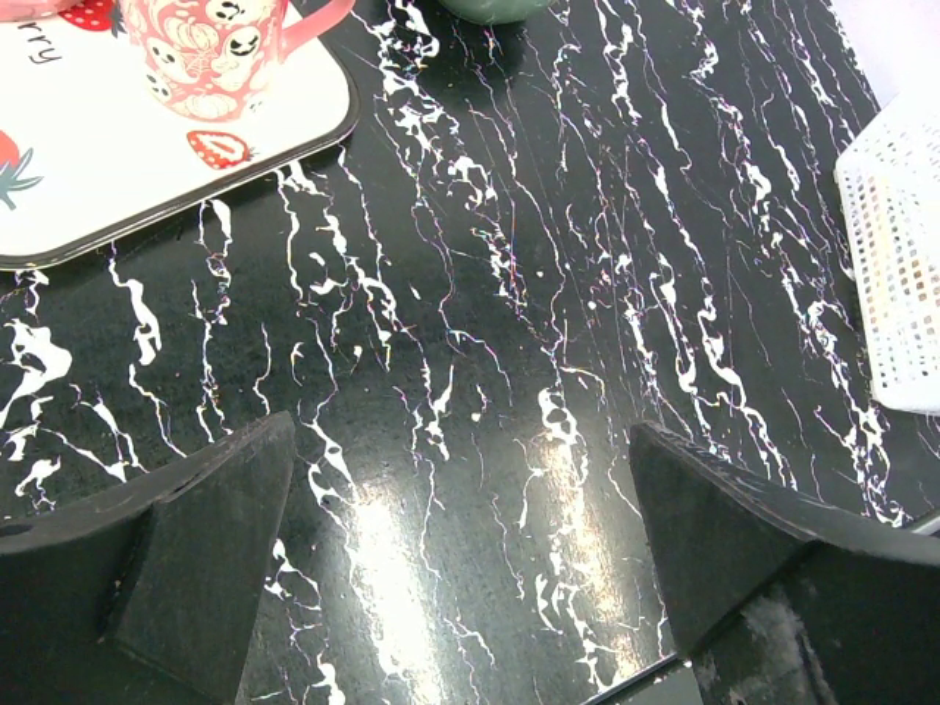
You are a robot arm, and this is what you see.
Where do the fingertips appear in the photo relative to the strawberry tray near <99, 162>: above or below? below
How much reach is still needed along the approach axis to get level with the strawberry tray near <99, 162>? 0.228 meters
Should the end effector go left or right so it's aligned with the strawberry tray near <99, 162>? left
